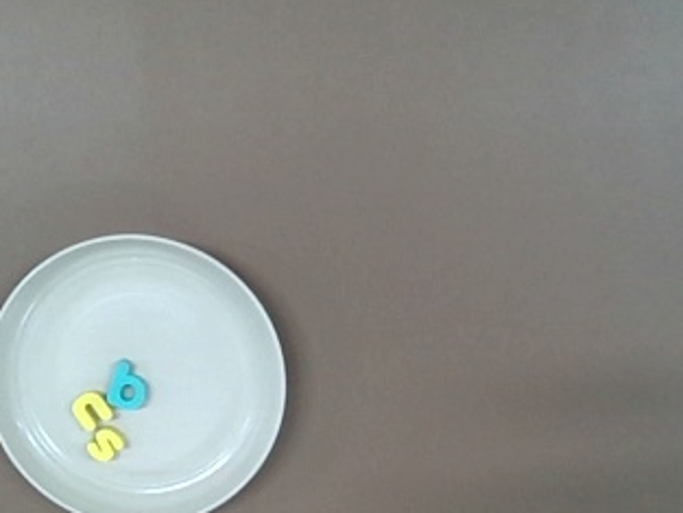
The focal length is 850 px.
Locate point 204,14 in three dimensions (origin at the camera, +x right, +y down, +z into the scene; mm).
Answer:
(-88, -152, 551)

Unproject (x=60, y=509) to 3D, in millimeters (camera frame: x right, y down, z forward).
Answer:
(-199, 179, 570)

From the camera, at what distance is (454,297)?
1.888ft

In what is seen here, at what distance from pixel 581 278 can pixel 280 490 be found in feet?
0.825

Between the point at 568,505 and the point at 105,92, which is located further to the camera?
the point at 568,505

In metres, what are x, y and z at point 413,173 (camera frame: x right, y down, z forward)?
(0.046, -0.053, 0.567)

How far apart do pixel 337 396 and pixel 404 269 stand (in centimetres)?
9.7

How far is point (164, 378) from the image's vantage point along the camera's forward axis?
0.562m

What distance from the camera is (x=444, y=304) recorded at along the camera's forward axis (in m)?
0.575

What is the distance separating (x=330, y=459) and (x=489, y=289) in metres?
0.159

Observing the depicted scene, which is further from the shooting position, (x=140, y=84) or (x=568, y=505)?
(x=568, y=505)

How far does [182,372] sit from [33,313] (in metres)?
0.106

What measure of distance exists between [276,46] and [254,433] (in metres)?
0.251

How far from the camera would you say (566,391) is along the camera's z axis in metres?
0.585

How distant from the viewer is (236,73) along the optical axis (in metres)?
0.555

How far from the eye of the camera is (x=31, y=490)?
56.8 cm

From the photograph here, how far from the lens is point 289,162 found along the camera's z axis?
56.1cm

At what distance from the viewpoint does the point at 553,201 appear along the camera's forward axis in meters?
0.575

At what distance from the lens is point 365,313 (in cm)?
57.2

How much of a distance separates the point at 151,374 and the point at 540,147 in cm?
29.8
